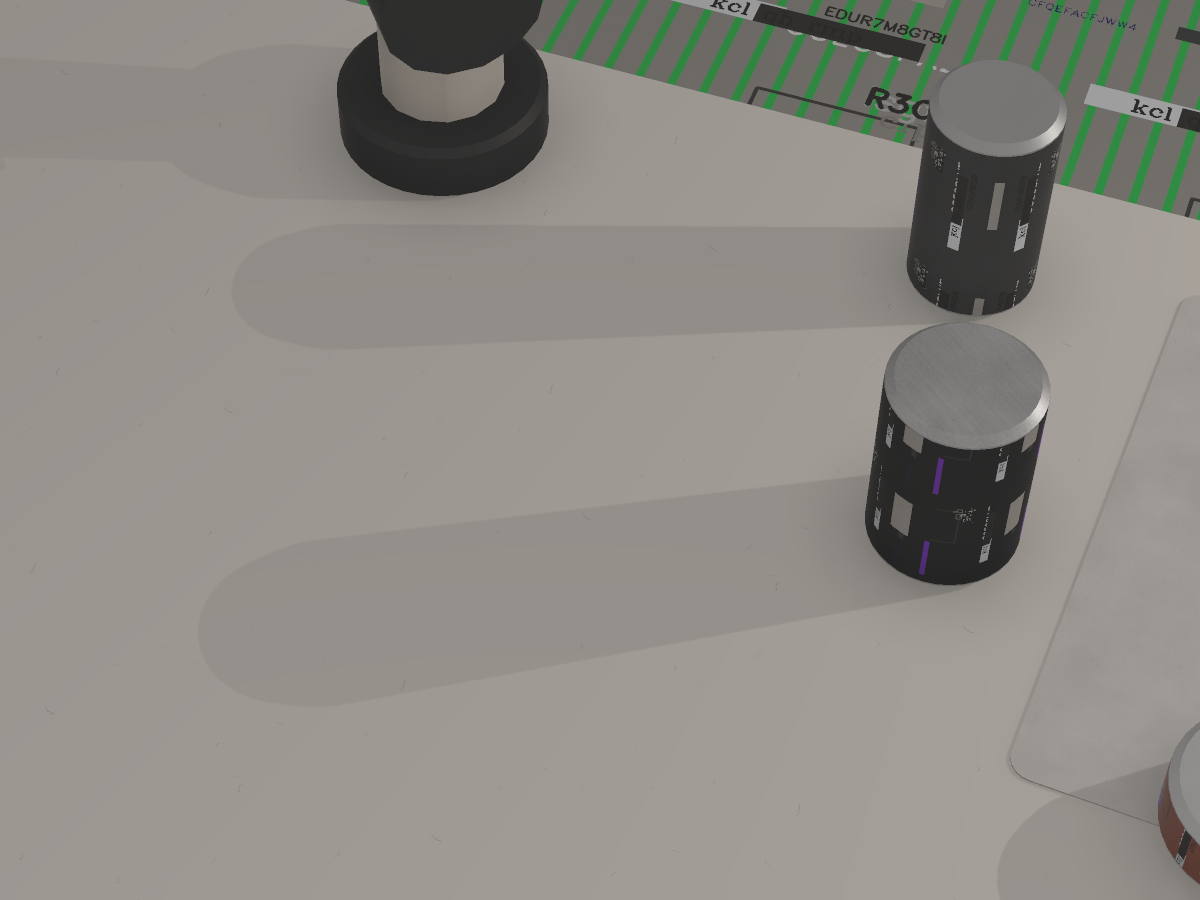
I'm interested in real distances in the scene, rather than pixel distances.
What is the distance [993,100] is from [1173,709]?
30.3 centimetres

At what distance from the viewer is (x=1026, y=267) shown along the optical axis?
4.332 feet

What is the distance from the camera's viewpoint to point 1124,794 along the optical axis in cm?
116.2

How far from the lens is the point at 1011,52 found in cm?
241.9

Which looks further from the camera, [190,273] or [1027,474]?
[190,273]

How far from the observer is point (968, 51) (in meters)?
2.419

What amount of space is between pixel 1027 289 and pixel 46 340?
1.631ft

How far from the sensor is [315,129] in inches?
56.03

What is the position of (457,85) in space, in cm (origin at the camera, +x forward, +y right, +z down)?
(136.0, -7.4, -18.8)

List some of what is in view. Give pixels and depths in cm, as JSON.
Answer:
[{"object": "can", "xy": [955, 452], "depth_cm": 115.3}]

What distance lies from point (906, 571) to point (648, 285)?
0.727 ft

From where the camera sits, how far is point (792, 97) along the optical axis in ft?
7.806

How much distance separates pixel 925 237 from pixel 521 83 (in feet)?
0.777

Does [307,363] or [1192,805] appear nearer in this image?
[1192,805]

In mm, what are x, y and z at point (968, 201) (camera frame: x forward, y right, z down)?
(1275, 178, -120)

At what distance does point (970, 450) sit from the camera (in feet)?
3.776

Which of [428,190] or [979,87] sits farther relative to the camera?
[428,190]

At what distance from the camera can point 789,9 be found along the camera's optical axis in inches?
96.61
